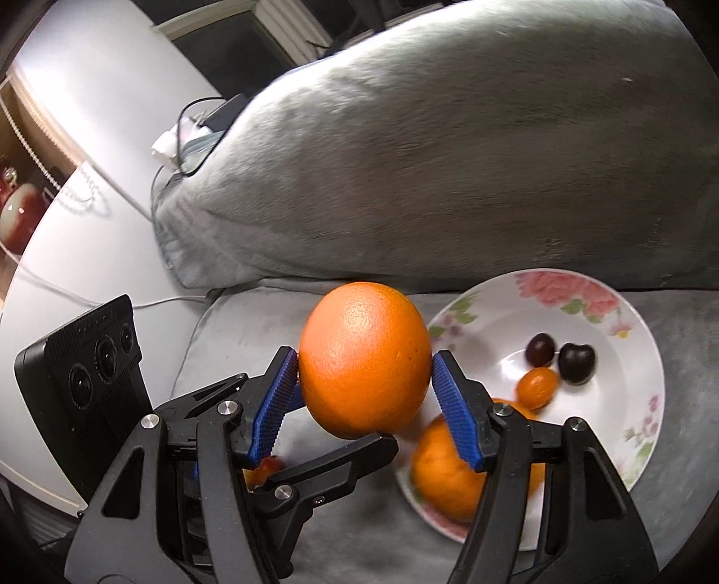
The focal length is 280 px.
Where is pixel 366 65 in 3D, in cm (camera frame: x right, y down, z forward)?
(0.2, -10.2, 10.0)

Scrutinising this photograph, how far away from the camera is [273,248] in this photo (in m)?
0.253

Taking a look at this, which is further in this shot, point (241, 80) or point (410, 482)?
point (241, 80)

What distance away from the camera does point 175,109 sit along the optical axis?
38.2 centimetres

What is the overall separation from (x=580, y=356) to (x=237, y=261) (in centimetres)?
39.9

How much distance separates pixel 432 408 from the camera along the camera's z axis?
16.8 cm

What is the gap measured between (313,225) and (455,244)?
100 millimetres

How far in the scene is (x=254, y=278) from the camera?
1.273 feet

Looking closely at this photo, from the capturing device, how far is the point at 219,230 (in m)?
0.272

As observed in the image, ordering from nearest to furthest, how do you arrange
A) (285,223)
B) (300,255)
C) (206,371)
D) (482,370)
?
(482,370) → (285,223) → (300,255) → (206,371)

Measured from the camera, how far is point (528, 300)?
16.5 centimetres

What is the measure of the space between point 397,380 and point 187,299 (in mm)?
498

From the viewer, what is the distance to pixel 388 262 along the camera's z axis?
0.684 ft

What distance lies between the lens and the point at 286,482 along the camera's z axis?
81mm

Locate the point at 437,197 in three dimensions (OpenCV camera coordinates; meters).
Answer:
(0.041, -0.046, 0.139)

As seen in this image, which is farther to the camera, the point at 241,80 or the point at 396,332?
the point at 241,80

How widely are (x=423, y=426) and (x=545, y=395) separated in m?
0.081

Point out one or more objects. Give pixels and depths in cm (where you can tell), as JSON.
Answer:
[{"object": "big glossy orange", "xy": [364, 360], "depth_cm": 10.3}, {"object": "floral plate", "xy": [629, 324]}]
